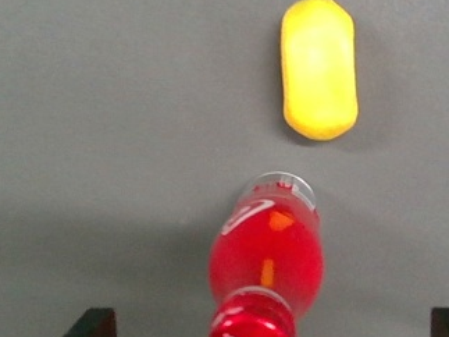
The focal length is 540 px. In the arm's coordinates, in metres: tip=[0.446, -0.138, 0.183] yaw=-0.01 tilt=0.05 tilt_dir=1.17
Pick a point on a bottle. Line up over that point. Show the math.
Bottle: at (264, 265)
Spot straight below the gripper: (271, 286)
Error right in the picture: about -0.004 m
Error up in the picture: about 0.000 m
Picture right, in the arm's axes = (cos(yaw), sin(yaw)) = (cos(-0.01), sin(-0.01)) = (1.000, -0.010)
Picture up, in the arm's axes = (-sin(yaw), cos(yaw)) = (0.010, 1.000)
Move = error right * picture right + error up * picture up = -0.004 * (1.000, -0.010) + 0.000 * (0.010, 1.000) = (-0.004, 0.000) m
Goal = tip + move = (0.446, -0.138) + (-0.004, 0.000) = (0.442, -0.138) m
Length of the move = sqrt((-0.004)^2 + 0.000^2) = 0.004 m
Lined up before the move (within 0.02 m)? 0.004 < 0.02, so yes
